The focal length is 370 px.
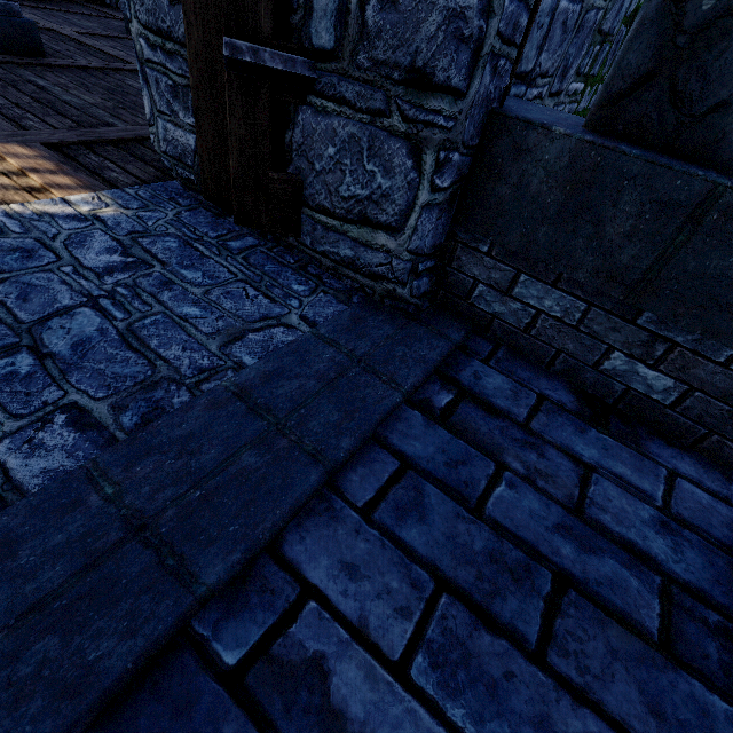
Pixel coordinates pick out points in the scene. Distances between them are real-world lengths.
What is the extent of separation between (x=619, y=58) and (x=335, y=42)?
1.22m

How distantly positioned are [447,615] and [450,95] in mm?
1874

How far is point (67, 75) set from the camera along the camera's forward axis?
185 inches

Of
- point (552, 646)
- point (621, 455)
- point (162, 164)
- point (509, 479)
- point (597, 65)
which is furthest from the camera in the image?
point (597, 65)

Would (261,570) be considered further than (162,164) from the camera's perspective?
No

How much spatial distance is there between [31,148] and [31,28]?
395 centimetres

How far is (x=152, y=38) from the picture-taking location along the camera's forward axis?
88.0 inches

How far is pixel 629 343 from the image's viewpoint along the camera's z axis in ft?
5.83

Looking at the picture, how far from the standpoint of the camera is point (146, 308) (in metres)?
1.77

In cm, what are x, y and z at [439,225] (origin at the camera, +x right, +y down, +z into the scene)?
(38, -73, 190)

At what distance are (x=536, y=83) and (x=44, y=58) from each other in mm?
6423

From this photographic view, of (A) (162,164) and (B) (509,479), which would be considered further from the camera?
(A) (162,164)

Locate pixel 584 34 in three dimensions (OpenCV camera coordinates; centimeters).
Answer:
(165, -250, 276)

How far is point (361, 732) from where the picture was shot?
0.89 metres

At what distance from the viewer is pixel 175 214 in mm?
2498

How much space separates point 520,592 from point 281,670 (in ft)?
2.46

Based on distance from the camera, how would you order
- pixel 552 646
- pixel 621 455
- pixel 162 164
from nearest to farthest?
pixel 552 646 → pixel 621 455 → pixel 162 164

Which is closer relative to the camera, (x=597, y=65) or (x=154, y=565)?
(x=154, y=565)

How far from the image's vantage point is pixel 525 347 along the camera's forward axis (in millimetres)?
2105

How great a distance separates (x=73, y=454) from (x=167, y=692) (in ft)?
2.51

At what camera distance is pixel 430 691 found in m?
0.96

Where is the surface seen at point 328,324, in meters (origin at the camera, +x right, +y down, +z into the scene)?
(-0.20, -0.22, 1.93)

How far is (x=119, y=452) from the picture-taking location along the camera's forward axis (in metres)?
1.23
